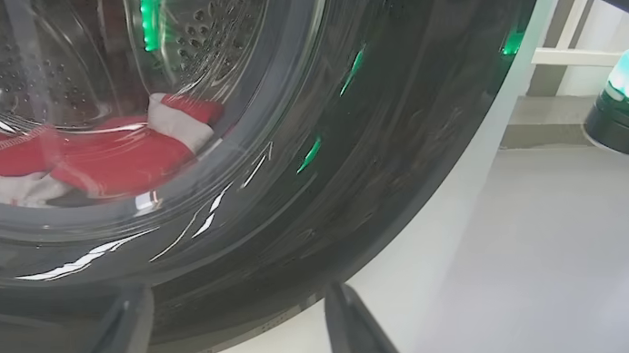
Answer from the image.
**How far is the spot at pixel (27, 122) from where the picture was taken? (Unit: centimetres) No need to be exact. Format: JSON**
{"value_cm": 28}

**How far from the camera would you say the spot at pixel (197, 139) is? (Unit: centimetres) No need to be exact. Format: JSON**
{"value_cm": 30}

**What's the depth of the spot at pixel (580, 211) in this frame? (Unit: centimetres) No need to be exact. Format: JSON**
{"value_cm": 102}

**What is the Euclidean distance between the spot at pixel (224, 228) and the spot at pixel (580, 211)? (Unit: centimetres) No need to be exact. Format: JSON**
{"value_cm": 96}

**What distance is the spot at pixel (224, 228) from the camera at? (Unit: centimetres) No need to be exact. Format: JSON**
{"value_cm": 28}

**Distance of the spot at pixel (406, 149) from the lens? (Unit: centimetres) No need to be exact. Format: JSON**
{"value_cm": 26}

**What's the camera depth reading for the spot at pixel (227, 4)? (Unit: centimetres) No need to be exact. Format: JSON**
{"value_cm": 27}

**Estimate how far from the lens the spot at pixel (156, 70) is. (Unit: centimetres) No need to be exact. Format: JSON**
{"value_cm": 29}

